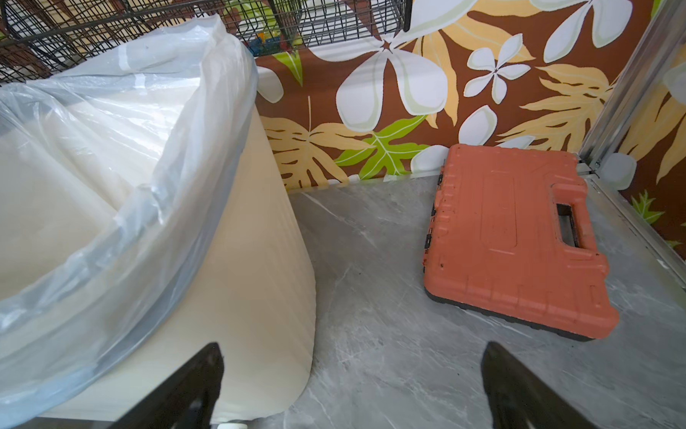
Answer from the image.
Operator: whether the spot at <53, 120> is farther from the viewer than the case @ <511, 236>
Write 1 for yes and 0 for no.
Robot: 0
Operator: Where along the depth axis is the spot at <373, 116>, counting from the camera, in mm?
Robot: The depth is 451 mm.
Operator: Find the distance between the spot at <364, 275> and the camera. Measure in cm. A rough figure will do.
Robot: Approximately 39 cm.
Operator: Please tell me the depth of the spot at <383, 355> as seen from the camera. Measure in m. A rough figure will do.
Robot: About 0.32 m.
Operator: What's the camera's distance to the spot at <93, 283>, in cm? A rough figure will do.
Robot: Around 8 cm.
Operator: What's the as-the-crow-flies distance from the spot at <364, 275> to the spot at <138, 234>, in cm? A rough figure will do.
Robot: I'd say 33 cm.
